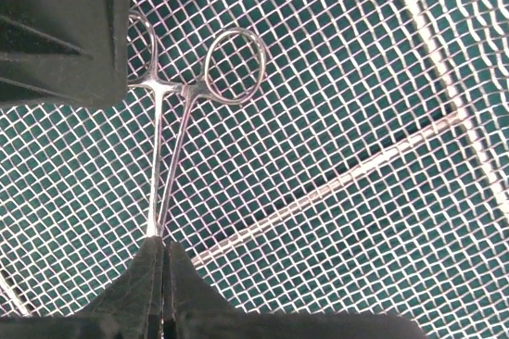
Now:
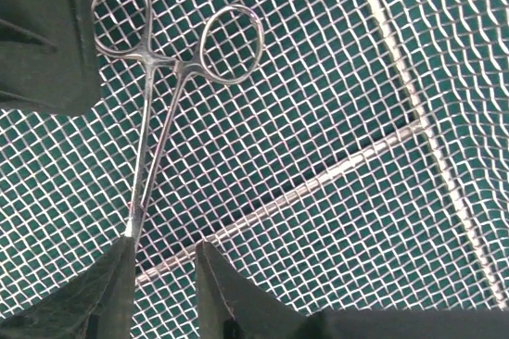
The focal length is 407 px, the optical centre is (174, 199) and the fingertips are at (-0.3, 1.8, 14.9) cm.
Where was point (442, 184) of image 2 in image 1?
[483, 177]
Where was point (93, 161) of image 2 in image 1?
[112, 155]
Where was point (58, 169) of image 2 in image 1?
[80, 163]
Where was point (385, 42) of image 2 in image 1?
[419, 33]
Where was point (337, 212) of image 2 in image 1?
[371, 206]
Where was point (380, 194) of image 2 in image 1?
[416, 188]
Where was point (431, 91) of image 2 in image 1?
[469, 81]
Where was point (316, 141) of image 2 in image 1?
[348, 135]
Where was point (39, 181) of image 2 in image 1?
[62, 174]
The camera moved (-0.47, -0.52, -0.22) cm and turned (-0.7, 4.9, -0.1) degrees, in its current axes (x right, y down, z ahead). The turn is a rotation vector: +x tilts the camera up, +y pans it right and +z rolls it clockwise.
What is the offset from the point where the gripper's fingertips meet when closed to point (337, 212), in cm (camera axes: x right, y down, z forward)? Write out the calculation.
Same point in image 1: (371, 206)
Lens distortion: small
With the camera's turn undone = (371, 206) rotated by (0.7, -4.9, 0.1) degrees = (330, 201)
Disparity in y = 201 - 212 = -11 px
Pixels from centre = 201 - 199 = 2 px
Depth = (focal length * move down - pixels from centre * move ahead) / disparity = (407 * (-0.52) - 2 * (-0.22)) / (-11) = (-211.64 - (-0.44)) / (-11) = -211.2 / (-11) = 19.2 cm
Right of the camera = (x - centre x) * depth / focal length = (337 - 174) * 19.2 / 407 = 7.7 cm
Down from the camera = (y - centre y) * depth / focal length = (212 - 199) * 19.2 / 407 = 0.6 cm
From the fingertips = (right, down, depth) - fingertips = (7.7, 0.6, 19.2) - (-0.3, 1.8, 14.9) = (8.0, -1.2, 4.3) cm
If I closed now, would that point be between the fingertips? no
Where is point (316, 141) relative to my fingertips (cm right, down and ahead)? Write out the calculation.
Same point in image 1: (348, 135)
Lens distortion: small
With the camera's turn undone = (348, 135) rotated by (0.7, -4.9, 0.1) degrees = (309, 132)
Disparity in y = 132 - 141 = -9 px, too small to triangulate
Depth by eye ≈ 17.9 cm
Right of the camera = (x - centre x) * depth / focal length = (316 - 174) * 17.9 / 407 = 6.2 cm
Down from the camera = (y - centre y) * depth / focal length = (141 - 199) * 17.9 / 407 = -2.6 cm
From the fingertips = (right, down, depth) - fingertips = (6.2, -2.6, 17.9) - (-0.3, 1.8, 14.9) = (6.5, -4.4, 3.0) cm
If I closed now, would that point be between the fingertips? no
